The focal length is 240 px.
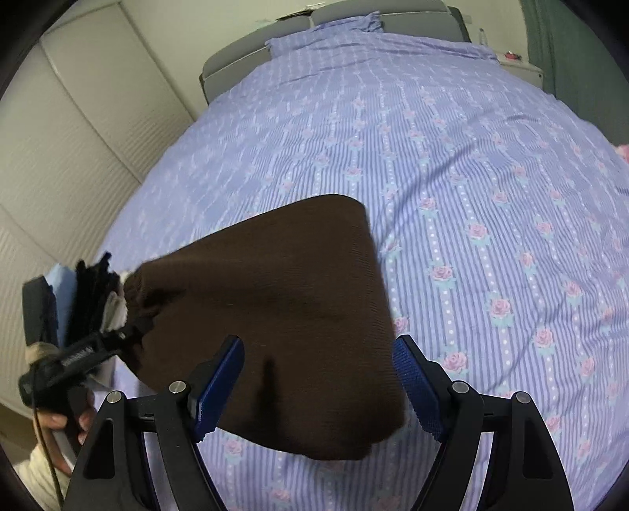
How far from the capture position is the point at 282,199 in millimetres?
335

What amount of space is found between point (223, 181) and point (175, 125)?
1805mm

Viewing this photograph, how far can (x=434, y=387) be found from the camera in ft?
0.24

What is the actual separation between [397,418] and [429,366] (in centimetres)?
8.1

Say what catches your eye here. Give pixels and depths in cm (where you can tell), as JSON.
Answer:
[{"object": "grey headboard", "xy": [354, 10]}, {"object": "white wardrobe", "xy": [59, 137]}, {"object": "pants", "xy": [283, 307], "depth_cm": 17.7}]

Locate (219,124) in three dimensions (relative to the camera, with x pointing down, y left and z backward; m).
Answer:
(-0.546, 0.374, -0.741)

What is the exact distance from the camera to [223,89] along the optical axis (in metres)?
1.21

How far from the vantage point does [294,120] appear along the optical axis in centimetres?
48.2

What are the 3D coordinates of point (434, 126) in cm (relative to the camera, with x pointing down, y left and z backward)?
(-23.8, -19.1, -31.9)

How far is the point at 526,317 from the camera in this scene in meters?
0.16

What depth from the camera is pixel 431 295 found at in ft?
0.66

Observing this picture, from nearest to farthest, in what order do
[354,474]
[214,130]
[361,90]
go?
[354,474]
[361,90]
[214,130]

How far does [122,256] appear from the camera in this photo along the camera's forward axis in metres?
0.49

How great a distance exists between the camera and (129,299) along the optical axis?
0.19 m

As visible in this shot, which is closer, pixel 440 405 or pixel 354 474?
pixel 440 405

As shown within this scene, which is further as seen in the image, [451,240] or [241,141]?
[241,141]

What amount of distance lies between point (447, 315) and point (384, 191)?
0.543ft

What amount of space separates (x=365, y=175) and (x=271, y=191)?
143mm
